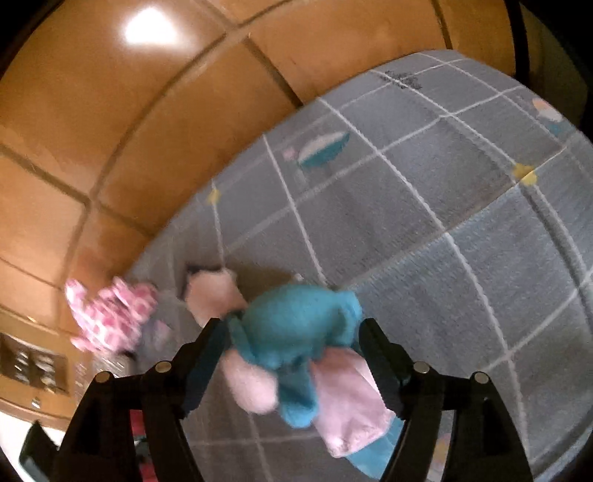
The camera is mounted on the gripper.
The surface at column 307, row 176 or the surface at column 390, row 369, farther from camera?
the surface at column 307, row 176

I'd like the distance from the camera to the surface at column 381, row 146.
19.7cm

Measured from the camera, is the surface at column 466, row 314 farther than the surface at column 201, row 248? Yes or no?
no

how far is it the surface at column 201, row 248 to the surface at column 457, row 314
29.4cm

Which of the surface at column 168, row 149 and the surface at column 457, row 314 is at the front, depth-wise?
the surface at column 457, row 314

What distance is there between the surface at column 168, row 149 and the surface at column 466, row 314?
43.3cm

